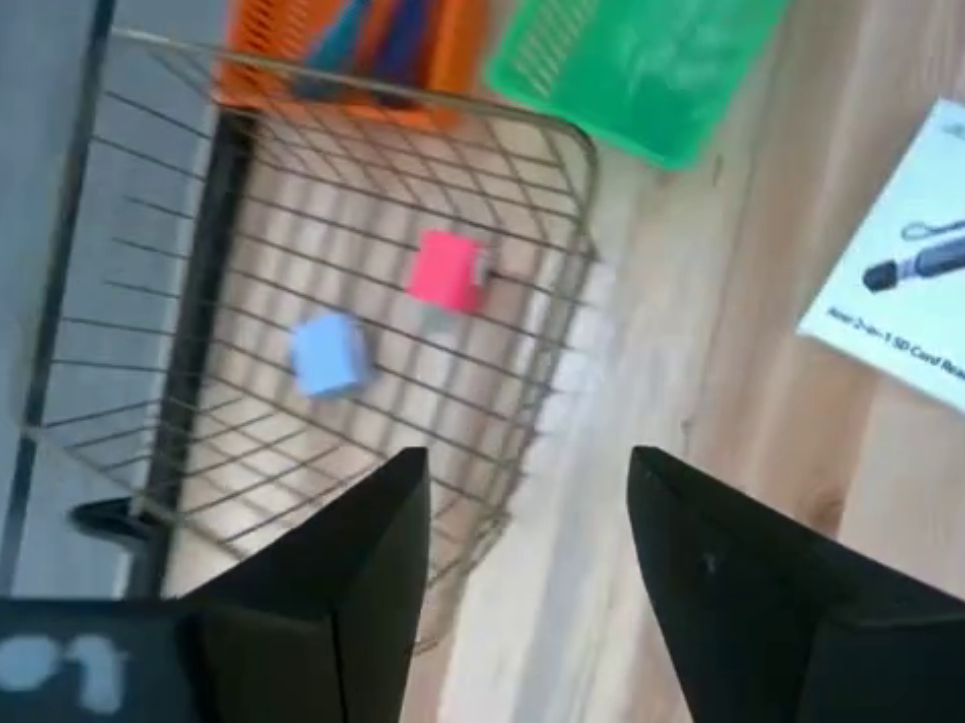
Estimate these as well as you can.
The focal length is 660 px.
The estimated width of the pink cube at column 445, row 271 is 1.5 in.
A grasp on the lilac cube at column 330, row 354 requires a jaw opening of about 1.8 in.
A straight line from the pink cube at column 445, row 271 to the lilac cube at column 330, row 354 would be 3.5 in long.
The lilac cube at column 330, row 354 appears at a camera distance of 15.4 in.
